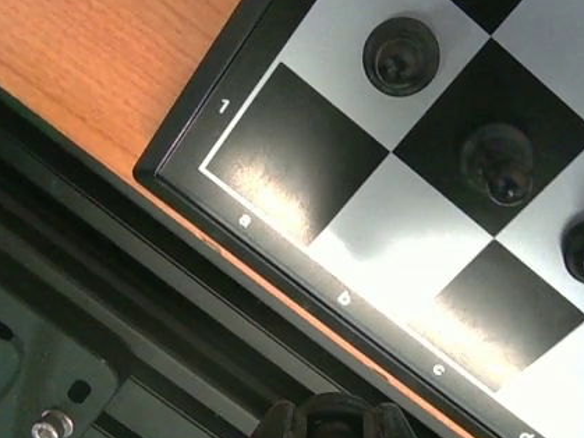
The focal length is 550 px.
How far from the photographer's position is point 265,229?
0.446 feet

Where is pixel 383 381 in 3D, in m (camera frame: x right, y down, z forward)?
(0.030, 0.052, 0.172)

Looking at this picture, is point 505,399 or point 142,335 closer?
point 505,399

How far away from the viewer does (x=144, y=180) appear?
5.42 inches

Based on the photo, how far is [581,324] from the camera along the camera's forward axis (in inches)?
4.99

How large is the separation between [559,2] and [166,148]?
91 millimetres

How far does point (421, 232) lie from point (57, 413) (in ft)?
0.455

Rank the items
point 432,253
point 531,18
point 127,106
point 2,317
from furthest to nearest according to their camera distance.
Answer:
point 2,317 → point 127,106 → point 432,253 → point 531,18

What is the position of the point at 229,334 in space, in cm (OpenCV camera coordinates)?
(-2.2, 4.1, 19.6)

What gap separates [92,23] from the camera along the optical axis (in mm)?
144

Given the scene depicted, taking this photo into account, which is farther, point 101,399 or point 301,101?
point 101,399

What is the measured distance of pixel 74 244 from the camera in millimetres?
187

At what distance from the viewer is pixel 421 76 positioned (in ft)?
0.358

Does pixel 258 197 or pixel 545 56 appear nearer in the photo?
pixel 545 56

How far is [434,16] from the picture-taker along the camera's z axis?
0.366 feet

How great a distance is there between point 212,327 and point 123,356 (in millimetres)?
31

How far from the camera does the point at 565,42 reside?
108mm

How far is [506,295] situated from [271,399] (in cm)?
9.5

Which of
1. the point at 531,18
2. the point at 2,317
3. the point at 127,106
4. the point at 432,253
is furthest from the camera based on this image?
the point at 2,317

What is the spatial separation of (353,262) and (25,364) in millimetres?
118

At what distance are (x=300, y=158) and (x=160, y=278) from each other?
9.0 cm

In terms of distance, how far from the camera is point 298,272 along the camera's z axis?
0.138 m

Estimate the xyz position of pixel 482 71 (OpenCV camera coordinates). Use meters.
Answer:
(0.040, -0.031, 0.113)
